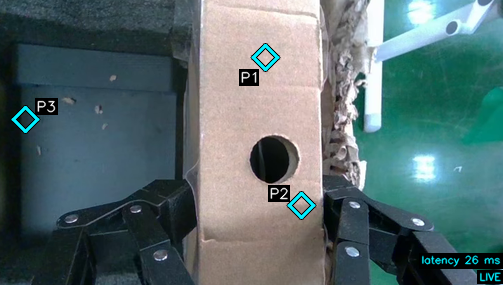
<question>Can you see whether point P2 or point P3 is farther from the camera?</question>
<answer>Point P3</answer>
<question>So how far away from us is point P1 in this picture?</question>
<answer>0.123 m</answer>
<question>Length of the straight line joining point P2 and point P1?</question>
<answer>0.061 m</answer>
